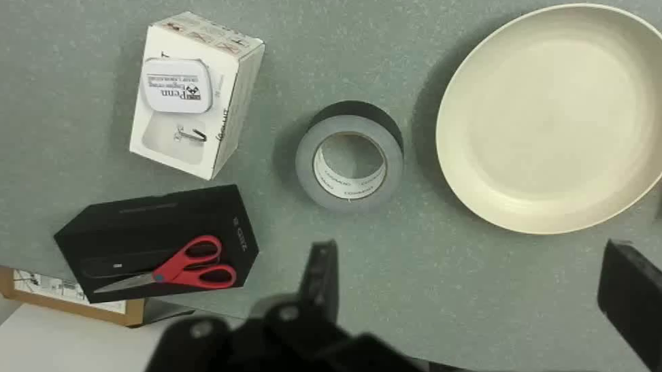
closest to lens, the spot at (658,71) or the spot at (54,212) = spot at (658,71)
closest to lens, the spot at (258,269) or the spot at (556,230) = spot at (556,230)
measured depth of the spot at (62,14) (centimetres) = 56.2
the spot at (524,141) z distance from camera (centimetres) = 54.5
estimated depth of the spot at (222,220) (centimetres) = 57.5
